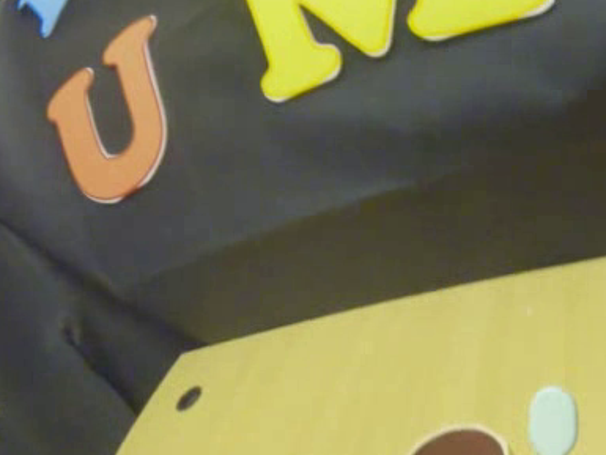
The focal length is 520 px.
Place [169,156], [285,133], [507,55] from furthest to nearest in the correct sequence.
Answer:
[169,156]
[285,133]
[507,55]

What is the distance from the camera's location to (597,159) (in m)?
0.495

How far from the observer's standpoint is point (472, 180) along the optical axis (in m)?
0.574

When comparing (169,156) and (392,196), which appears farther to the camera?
(169,156)

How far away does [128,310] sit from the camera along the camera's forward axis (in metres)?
1.020

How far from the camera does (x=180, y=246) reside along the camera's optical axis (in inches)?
33.17

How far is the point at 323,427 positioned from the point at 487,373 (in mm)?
196

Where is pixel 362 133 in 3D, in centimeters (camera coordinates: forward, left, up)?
(61.3, -6.1, 12.6)

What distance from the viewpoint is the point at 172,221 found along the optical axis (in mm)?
826

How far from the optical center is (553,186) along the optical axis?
0.537 meters

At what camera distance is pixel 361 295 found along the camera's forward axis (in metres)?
0.747

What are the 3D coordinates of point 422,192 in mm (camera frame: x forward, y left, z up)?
(612, -139, 47)

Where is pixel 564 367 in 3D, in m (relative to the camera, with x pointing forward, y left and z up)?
(0.418, -0.241, -0.143)

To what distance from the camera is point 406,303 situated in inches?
27.75

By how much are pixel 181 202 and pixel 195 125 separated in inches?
5.47

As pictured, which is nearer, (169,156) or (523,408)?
(523,408)

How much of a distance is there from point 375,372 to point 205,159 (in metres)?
0.417

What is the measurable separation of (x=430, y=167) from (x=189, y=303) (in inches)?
20.42

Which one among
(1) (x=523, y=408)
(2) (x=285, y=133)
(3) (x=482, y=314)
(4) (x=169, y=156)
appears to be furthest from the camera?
(4) (x=169, y=156)

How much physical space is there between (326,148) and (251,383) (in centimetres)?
38.0

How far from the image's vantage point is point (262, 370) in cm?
75.5

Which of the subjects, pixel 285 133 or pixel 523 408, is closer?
pixel 523 408

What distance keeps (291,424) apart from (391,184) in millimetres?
336
